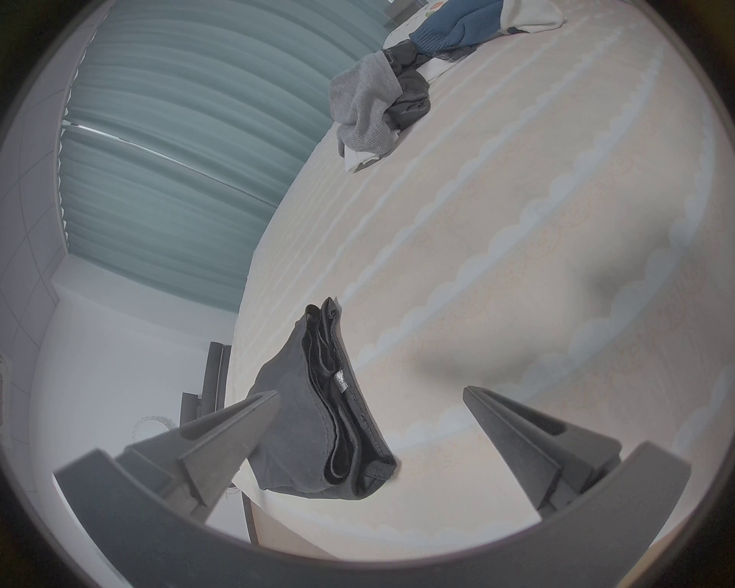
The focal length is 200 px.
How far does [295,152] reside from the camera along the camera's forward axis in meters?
1.16

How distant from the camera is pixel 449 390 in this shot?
0.11 meters

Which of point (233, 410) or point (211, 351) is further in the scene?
point (211, 351)

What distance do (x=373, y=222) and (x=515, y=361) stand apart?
0.655ft

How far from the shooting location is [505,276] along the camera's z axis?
0.10m

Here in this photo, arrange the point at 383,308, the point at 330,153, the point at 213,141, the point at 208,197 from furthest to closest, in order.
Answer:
1. the point at 208,197
2. the point at 213,141
3. the point at 330,153
4. the point at 383,308

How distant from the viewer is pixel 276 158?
1154mm

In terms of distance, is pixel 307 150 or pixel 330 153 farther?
pixel 307 150

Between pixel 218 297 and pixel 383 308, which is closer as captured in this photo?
pixel 383 308

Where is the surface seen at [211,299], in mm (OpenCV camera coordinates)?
(-1902, 57, 2036)

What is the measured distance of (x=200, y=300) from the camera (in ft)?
6.53

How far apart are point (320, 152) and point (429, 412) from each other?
3.137ft

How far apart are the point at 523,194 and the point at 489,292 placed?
0.07 metres

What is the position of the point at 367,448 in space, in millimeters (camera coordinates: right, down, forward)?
(0, 121, 132)

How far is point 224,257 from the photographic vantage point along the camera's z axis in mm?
1667

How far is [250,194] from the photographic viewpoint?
129.9cm

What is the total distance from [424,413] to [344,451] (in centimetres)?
8.4

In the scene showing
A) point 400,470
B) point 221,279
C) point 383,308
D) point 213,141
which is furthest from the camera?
point 221,279

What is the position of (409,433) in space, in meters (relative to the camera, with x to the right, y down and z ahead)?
(0.029, 0.094, 0.117)

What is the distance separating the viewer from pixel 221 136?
2.976 ft

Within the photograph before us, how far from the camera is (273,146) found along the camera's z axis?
1.08 m

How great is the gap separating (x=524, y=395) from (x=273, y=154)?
1637 mm

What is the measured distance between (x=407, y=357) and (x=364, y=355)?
0.05m
